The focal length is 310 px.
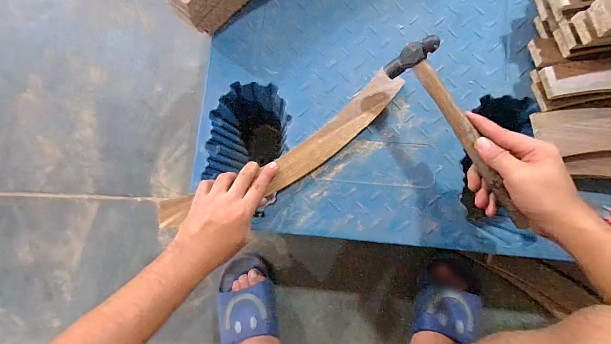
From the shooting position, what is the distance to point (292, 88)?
1.698 feet

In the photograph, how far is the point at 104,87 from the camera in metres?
0.675

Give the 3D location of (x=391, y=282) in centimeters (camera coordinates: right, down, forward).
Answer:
(17.1, 22.1, 60.8)

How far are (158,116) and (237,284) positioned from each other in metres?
0.400

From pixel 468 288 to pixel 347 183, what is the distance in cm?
31.2

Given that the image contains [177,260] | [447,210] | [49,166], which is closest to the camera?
[177,260]

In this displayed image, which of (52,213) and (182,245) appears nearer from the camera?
(182,245)

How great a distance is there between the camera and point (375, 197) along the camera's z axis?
479mm

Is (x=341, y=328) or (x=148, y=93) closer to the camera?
(x=341, y=328)

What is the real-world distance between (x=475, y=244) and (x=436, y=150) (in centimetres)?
15.1

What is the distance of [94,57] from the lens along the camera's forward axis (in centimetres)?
69.4

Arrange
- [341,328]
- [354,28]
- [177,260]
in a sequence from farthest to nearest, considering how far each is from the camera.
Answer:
[341,328], [354,28], [177,260]

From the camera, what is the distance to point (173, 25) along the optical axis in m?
0.714

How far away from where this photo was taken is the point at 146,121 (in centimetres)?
66.9

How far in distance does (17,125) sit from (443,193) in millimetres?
913

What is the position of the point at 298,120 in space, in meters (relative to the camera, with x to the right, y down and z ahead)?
(-0.011, -0.086, 0.513)

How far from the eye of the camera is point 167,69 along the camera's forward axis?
0.704m

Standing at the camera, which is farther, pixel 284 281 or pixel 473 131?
pixel 284 281

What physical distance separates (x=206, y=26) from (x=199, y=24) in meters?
0.017

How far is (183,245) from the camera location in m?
0.395

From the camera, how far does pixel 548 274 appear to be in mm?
508

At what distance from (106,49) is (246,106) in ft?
1.329

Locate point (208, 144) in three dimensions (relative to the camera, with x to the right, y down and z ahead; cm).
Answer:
(-16.5, -4.7, 52.3)
